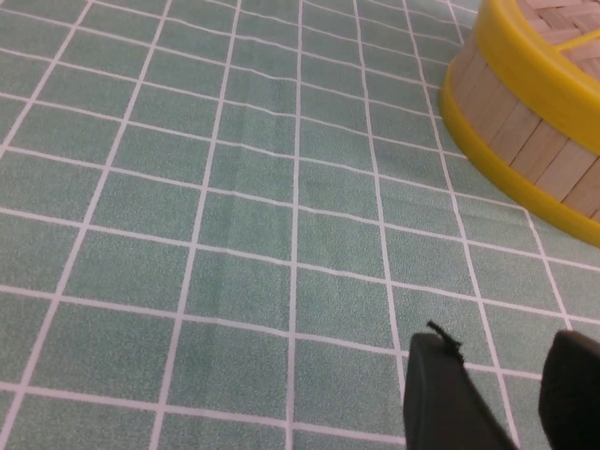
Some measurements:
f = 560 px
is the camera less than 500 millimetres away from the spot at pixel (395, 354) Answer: Yep.
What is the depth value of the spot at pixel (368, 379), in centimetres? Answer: 23.3
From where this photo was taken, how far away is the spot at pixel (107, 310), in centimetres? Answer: 21.7
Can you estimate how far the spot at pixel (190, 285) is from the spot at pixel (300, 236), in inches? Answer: 2.6
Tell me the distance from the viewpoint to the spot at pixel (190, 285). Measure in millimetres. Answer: 238
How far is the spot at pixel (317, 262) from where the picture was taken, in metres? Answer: 0.271
